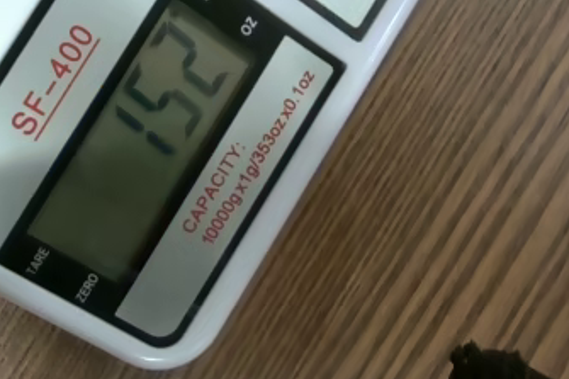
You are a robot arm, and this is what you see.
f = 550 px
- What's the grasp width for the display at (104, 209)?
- 20 mm
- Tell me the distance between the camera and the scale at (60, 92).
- 100 mm
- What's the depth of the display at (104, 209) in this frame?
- 104 mm
